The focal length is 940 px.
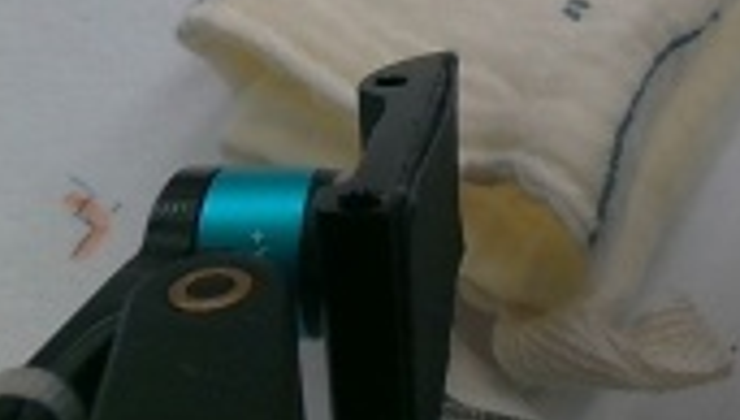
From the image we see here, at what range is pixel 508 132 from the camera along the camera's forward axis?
4.34 inches

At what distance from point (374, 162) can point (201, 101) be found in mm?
81

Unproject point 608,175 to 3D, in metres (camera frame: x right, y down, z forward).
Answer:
(0.028, -0.004, 0.108)

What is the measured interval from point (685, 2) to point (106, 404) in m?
0.098

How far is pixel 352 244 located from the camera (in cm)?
7.4

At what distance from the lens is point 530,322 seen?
0.115 meters

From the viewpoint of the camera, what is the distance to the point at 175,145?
15.2cm

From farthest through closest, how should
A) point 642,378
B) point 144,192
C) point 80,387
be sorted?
point 144,192 > point 642,378 > point 80,387

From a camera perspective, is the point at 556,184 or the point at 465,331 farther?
the point at 465,331

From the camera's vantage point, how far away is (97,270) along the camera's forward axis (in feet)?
0.468

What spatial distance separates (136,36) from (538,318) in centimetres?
8.6

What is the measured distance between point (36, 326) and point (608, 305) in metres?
0.077

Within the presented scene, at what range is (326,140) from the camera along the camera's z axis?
0.407 feet

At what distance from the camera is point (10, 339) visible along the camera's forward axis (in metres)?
0.139

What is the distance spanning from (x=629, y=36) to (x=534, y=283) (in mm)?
36

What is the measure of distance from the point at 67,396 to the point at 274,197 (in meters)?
0.022

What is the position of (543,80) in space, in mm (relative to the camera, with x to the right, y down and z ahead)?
(22, -16, 115)

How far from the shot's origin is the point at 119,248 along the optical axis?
0.473 ft

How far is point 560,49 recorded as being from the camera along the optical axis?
118mm

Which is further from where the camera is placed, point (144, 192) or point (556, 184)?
point (144, 192)

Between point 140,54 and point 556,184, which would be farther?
point 140,54

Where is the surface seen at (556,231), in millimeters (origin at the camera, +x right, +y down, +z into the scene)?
(21, 2, 106)

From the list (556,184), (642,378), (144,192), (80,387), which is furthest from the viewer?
(144,192)
